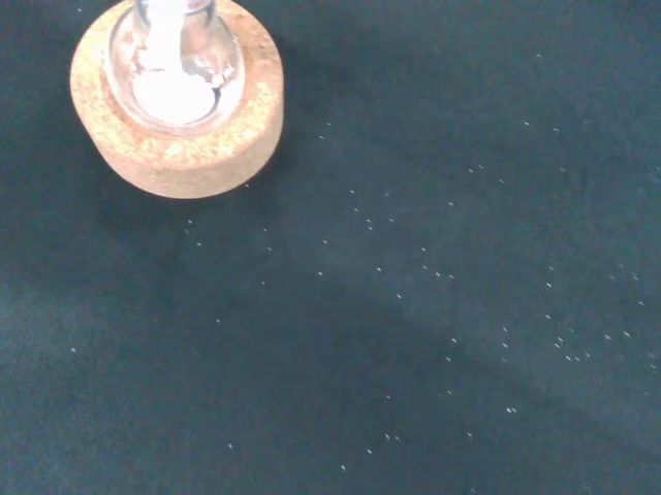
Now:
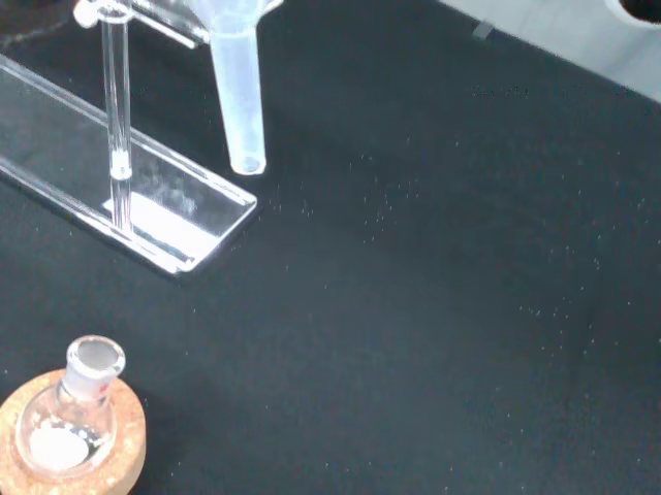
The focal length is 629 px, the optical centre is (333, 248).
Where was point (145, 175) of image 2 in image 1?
out of view
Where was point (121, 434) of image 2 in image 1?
[251, 75]
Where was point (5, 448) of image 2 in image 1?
[96, 94]
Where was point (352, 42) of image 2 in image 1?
out of view
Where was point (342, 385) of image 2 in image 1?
[541, 17]
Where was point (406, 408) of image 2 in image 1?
[635, 46]
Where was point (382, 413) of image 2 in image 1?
[602, 53]
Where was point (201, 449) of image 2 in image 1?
[356, 105]
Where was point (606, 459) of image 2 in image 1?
out of view
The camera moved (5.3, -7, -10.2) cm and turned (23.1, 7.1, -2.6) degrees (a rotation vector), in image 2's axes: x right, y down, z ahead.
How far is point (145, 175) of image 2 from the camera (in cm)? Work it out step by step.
Same point in image 1: out of view, so can't triangulate
Depth by eye ≈ 50.2 cm
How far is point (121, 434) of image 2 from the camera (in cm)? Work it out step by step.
Same point in image 1: (251, 75)
Lens distortion: small
Corrected for the turn = (251, 75) rotated by (-23.1, -7.1, 2.6) degrees = (175, 327)
Shift in y = 327 - 434 = -107 px
Pixels from centre = 327 - 248 = 79 px
Depth = (focal length × move down - pixels from centre × move ahead) / shift = (629 × (-7) - 79 × (-10.2)) / (-107) = (-4403 - (-805.8)) / (-107) = -3597.2 / (-107) = 33.6 cm
